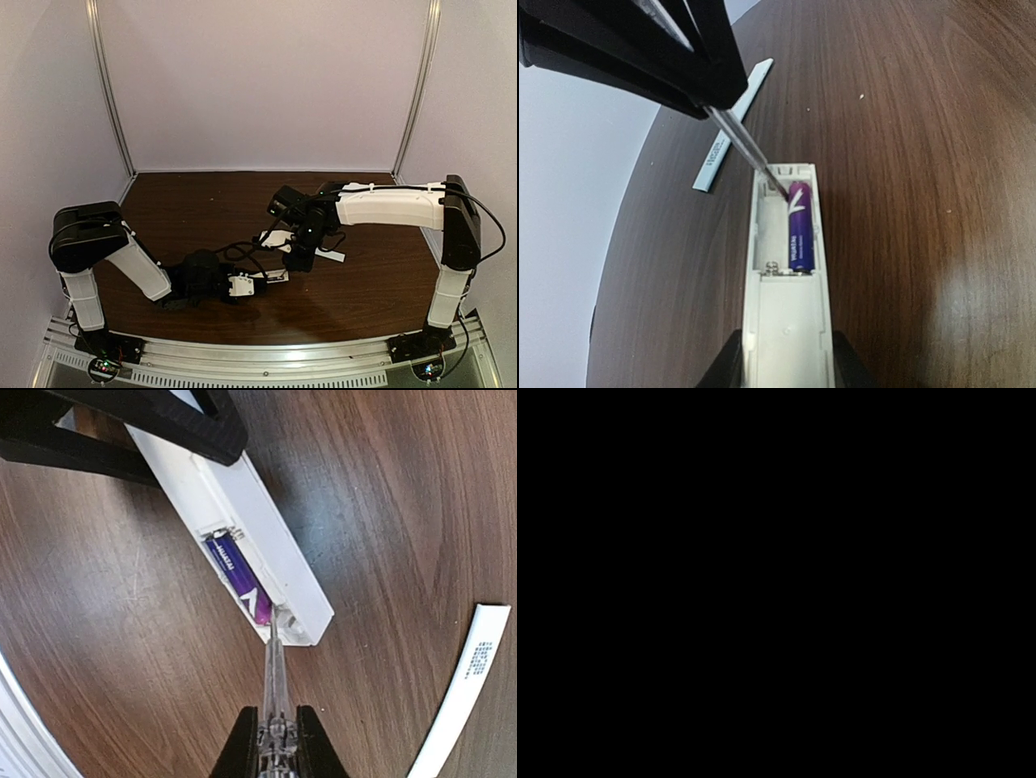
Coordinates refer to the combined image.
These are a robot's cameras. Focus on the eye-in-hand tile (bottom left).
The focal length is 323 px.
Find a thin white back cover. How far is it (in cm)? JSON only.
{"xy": [466, 688], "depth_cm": 17.0}
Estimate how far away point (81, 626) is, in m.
0.153
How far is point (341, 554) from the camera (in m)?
0.153
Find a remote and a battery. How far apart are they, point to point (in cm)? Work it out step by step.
Remote: pixel (247, 508), depth ~ 11.0 cm
Battery: pixel (240, 579), depth ~ 12.5 cm
Difference in the image plane ~ 2.6 cm
Depth difference = 12.5 - 11.0 = 1.5 cm
Total distance = sqrt(difference in the image plane**2 + depth difference**2) = sqrt(2.6**2 + 1.5**2) = 3.0 cm
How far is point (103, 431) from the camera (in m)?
0.135
